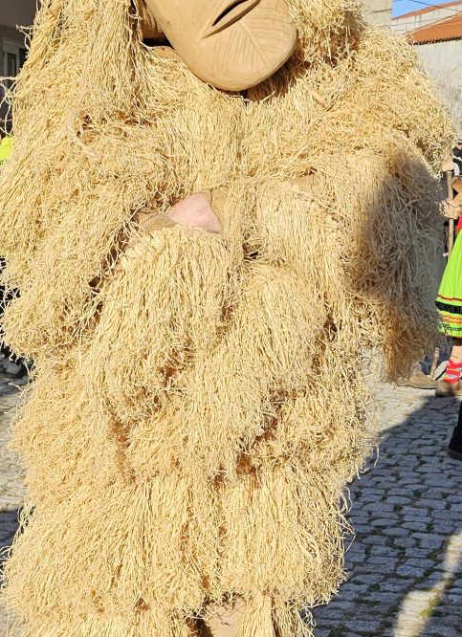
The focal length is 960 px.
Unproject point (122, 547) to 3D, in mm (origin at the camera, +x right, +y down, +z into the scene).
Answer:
(-236, 499, 2082)

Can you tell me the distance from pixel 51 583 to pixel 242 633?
1.56ft

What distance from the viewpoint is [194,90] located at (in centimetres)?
218

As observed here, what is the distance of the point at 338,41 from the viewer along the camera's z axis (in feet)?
7.55

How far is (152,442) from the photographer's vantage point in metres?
2.06

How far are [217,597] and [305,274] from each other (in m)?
0.76

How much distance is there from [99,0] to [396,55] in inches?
29.3

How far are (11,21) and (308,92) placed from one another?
13817 millimetres

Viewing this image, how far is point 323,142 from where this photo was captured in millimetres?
2236

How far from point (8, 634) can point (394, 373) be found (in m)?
1.21

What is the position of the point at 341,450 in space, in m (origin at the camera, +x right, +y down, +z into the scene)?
(0.26, 0.32, 2.33)

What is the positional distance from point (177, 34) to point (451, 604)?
283 cm

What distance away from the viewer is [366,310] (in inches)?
89.2

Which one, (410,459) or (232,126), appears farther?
(410,459)

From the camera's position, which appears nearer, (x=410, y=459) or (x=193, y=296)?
(x=193, y=296)

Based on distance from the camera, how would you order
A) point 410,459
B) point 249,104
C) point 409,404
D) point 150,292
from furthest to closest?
point 409,404 → point 410,459 → point 249,104 → point 150,292

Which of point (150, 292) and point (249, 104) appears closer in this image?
point (150, 292)

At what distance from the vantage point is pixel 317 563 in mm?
2265

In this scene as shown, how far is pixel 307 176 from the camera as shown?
220 centimetres

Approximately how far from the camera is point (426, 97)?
7.66ft

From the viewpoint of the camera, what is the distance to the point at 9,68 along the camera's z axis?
14821 mm

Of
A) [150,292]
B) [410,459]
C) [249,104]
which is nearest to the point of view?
[150,292]

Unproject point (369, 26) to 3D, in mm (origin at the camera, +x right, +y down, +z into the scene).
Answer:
(333, -709, 2366)
